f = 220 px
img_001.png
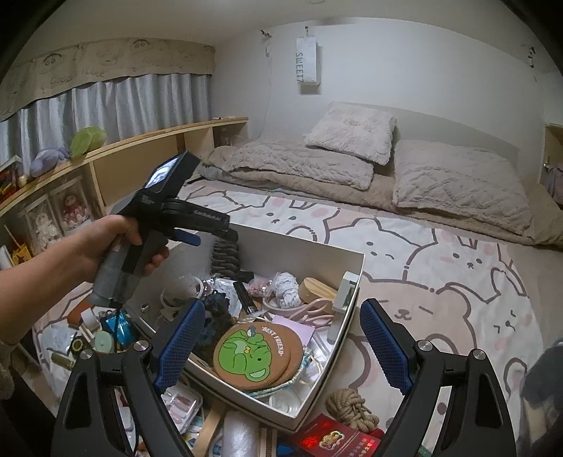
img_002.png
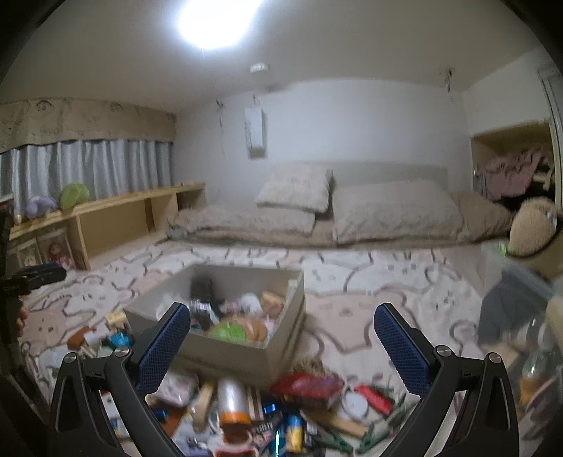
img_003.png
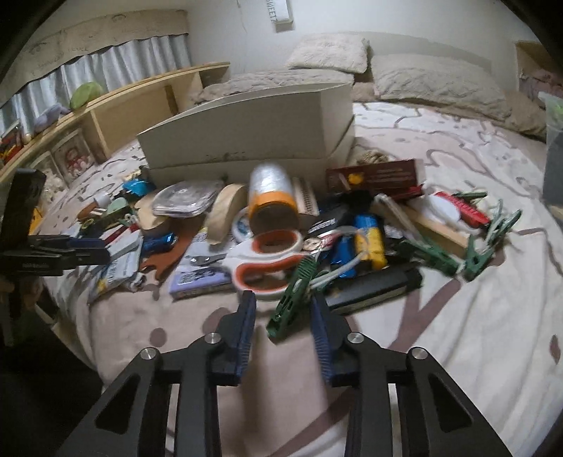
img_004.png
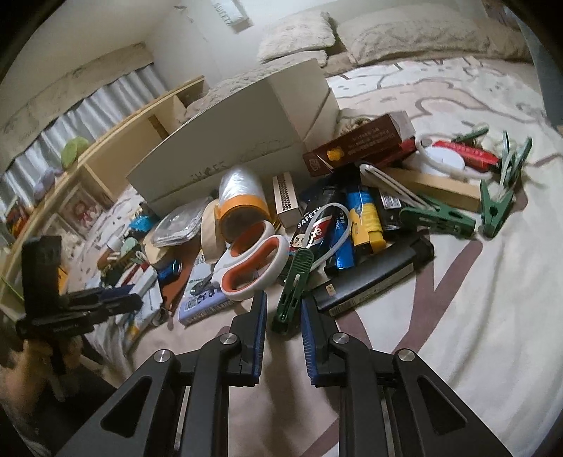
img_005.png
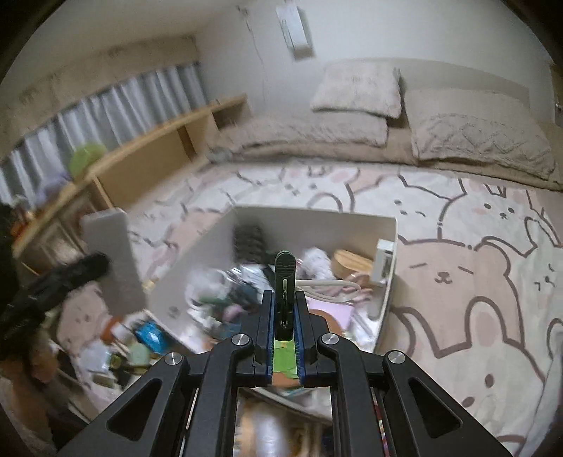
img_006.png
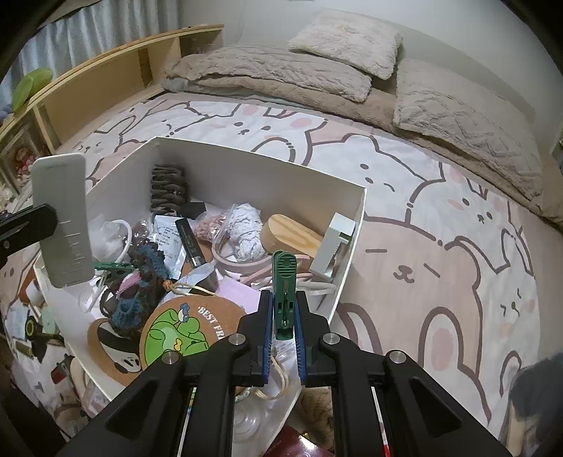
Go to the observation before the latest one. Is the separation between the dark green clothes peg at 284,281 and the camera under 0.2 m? Yes.
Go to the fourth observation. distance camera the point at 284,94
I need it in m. 0.159 m.
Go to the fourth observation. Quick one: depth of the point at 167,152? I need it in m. 0.225 m.
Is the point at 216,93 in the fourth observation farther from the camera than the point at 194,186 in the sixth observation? Yes.
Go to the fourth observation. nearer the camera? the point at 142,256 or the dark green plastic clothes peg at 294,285 The dark green plastic clothes peg at 294,285.
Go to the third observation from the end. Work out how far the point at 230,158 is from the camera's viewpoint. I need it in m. 0.213 m.
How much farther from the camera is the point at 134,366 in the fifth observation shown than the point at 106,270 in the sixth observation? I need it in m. 0.092 m.
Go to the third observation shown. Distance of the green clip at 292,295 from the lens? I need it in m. 0.122 m.
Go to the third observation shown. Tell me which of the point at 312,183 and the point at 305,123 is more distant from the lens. The point at 312,183.
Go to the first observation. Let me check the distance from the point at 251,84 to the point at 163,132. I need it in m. 0.713 m.
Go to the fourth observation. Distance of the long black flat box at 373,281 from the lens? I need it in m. 0.109 m.
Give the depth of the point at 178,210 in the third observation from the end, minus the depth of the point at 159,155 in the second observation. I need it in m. -1.128 m.
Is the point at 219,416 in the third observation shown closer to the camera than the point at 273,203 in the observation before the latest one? Yes.
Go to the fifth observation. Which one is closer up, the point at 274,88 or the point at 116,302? The point at 116,302.
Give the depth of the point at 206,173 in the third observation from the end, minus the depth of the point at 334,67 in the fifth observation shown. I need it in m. -0.520 m.
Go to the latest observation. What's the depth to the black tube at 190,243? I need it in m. 0.263 m.
